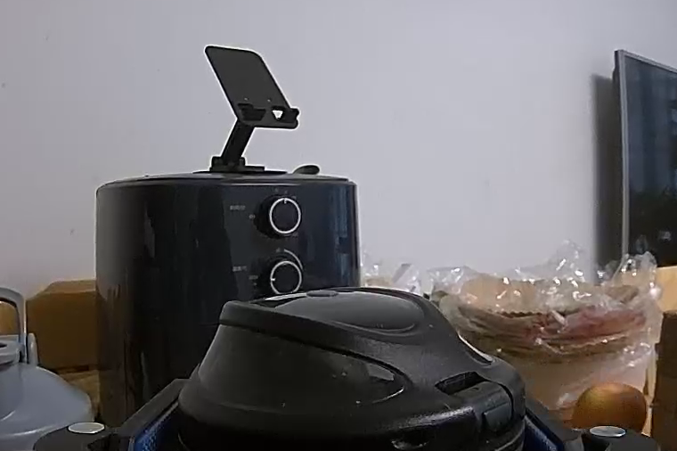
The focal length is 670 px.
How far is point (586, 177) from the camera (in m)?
1.557
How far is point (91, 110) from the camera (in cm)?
92.5
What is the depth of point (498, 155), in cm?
138.4
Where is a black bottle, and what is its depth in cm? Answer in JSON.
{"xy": [350, 430], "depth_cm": 10.1}
